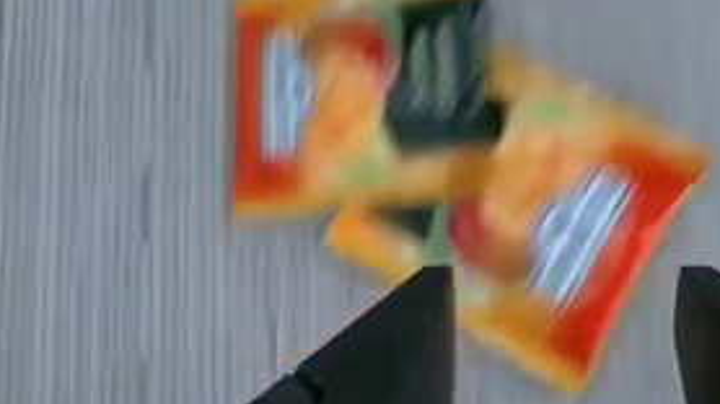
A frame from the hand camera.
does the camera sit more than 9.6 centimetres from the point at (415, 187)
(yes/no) yes
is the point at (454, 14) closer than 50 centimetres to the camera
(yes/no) yes
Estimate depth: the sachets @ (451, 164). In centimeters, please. 21.2
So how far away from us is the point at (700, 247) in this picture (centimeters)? 18.8
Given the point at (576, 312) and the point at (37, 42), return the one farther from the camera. point at (37, 42)
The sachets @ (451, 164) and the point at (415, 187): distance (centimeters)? 1.1
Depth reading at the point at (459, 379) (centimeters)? 20.9
